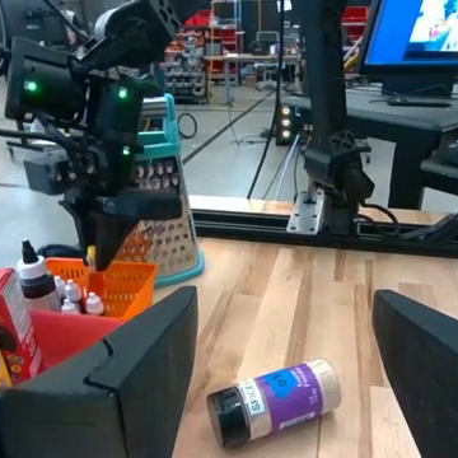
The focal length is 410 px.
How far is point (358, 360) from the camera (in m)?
0.436
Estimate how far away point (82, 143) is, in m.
0.414
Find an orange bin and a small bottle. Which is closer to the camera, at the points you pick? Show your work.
Orange bin: pixel (122, 285), depth ≈ 52.3 cm
Small bottle: pixel (277, 400), depth ≈ 34.0 cm
Depths: 34.0 < 52.3
Answer: small bottle
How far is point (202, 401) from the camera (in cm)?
39.2
